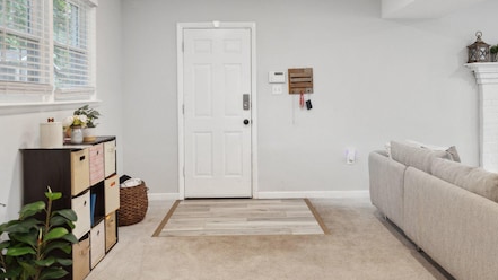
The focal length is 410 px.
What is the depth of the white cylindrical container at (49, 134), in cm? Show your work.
Edge pixels: (51, 117), (51, 148)
True size ≈ 20.7 cm
Size in pixels = 148 - 117 = 31 px
Depth = focal length · true size / size in pixels = 410 · 20.7 / 31 = 273.8 cm
